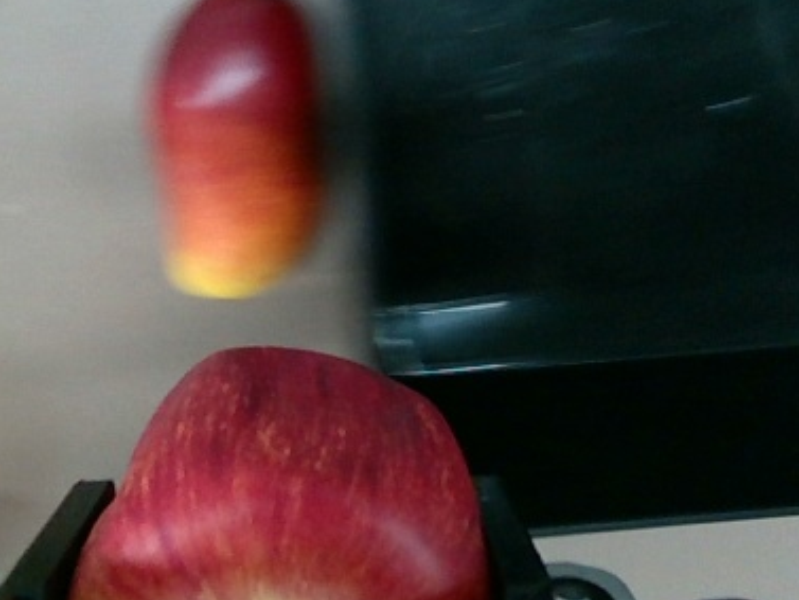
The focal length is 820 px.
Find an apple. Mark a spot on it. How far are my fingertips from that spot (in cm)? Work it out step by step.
Where the fingertips would meet: at (292, 512), depth ≈ 16.4 cm
Apple: at (287, 552), depth ≈ 11.5 cm
Ahead = object depth − fingertip depth = 11.5 − 16.4 = -4.9 cm
Right of the fingertips ≈ 0.2 cm
Down from the fingertips ≈ -1.3 cm
Distance = √(ahead² + right² + down²) = √((-4.9)² + 0.2² + (-1.3)²) = 5.1 cm
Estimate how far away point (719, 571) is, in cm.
40.1
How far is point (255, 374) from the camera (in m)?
0.150
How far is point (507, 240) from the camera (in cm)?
35.2
